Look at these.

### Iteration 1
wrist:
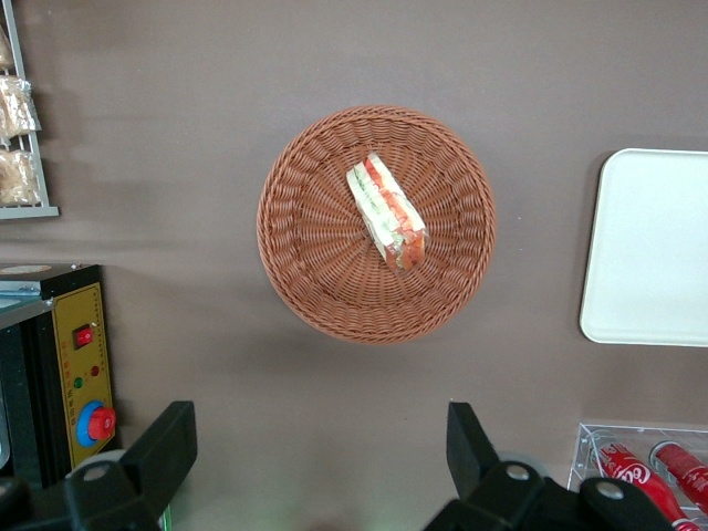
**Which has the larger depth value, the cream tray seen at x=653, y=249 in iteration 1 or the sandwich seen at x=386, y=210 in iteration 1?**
The cream tray.

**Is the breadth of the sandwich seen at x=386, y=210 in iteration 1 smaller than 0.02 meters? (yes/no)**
No.


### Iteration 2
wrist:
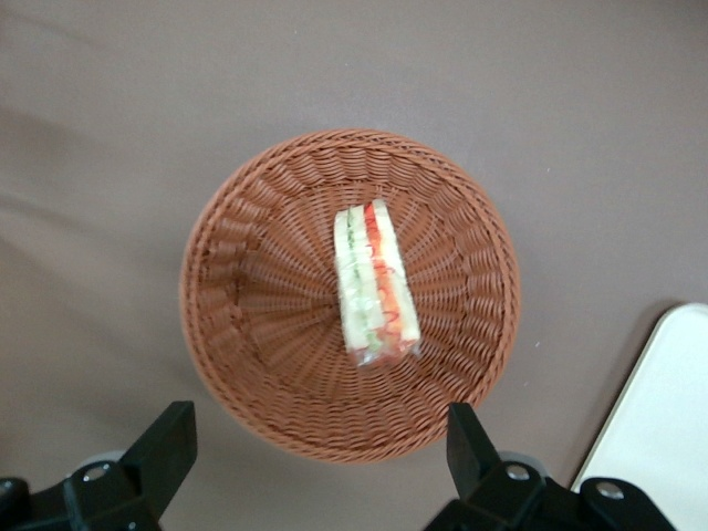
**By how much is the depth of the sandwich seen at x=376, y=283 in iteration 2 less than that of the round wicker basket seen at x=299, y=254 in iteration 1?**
0.26 meters.

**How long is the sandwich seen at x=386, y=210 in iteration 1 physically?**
0.14 meters.

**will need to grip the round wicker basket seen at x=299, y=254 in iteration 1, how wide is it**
0.29 meters.

